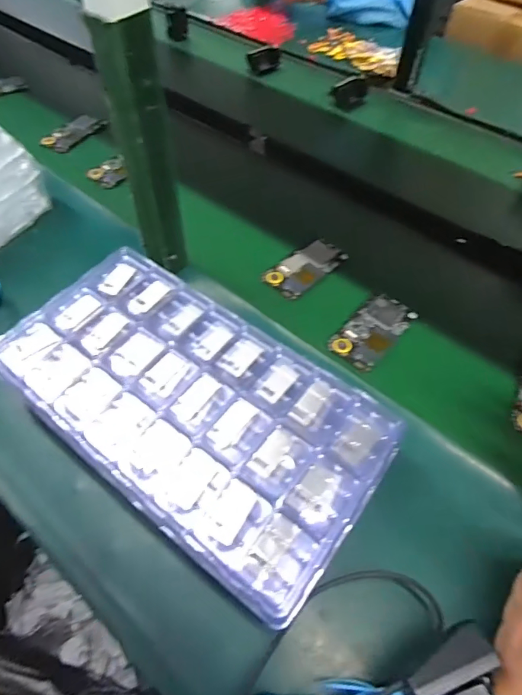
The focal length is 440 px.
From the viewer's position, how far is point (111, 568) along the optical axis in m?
0.42

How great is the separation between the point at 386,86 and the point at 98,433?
3.152 feet

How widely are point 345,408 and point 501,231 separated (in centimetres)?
54.1

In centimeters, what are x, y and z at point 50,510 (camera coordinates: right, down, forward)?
(-21.0, 16.2, 43.8)

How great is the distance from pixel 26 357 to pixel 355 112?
800 mm

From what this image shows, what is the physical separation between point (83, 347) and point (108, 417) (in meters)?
0.09

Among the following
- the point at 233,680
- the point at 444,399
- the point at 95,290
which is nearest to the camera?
the point at 233,680

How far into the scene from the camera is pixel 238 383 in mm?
448

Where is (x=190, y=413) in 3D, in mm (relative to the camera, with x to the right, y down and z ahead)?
(-70, 65, 434)

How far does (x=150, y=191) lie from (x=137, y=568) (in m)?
0.39

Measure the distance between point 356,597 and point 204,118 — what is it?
2.669 feet

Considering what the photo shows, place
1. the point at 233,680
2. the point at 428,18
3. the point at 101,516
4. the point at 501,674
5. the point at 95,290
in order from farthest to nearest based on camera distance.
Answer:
the point at 428,18
the point at 95,290
the point at 101,516
the point at 233,680
the point at 501,674

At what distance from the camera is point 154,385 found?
447mm

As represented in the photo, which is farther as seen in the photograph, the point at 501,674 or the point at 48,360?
the point at 48,360

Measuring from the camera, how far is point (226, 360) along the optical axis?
1.517 ft

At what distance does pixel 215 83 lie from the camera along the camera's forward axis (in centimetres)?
100.4

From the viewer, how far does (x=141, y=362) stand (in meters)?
0.46

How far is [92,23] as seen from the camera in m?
0.37

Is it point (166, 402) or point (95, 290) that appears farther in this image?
point (95, 290)

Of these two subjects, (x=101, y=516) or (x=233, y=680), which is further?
(x=101, y=516)

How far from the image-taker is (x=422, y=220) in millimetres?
717

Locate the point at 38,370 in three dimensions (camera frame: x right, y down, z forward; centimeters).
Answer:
(-23.0, 2.4, 45.3)

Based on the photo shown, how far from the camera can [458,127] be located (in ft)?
2.83
